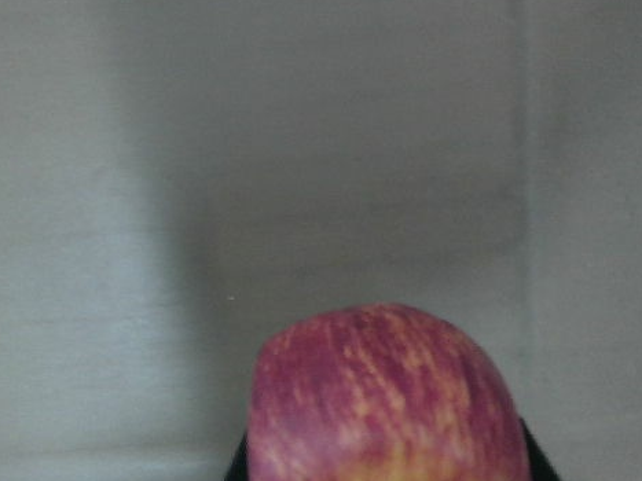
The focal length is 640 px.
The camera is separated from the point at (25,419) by 25.8 centimetres.
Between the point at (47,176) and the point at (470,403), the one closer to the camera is the point at (470,403).
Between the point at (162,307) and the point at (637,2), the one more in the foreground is the point at (637,2).
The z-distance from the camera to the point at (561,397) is 24.4 centimetres.
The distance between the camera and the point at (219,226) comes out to 23.2 centimetres.
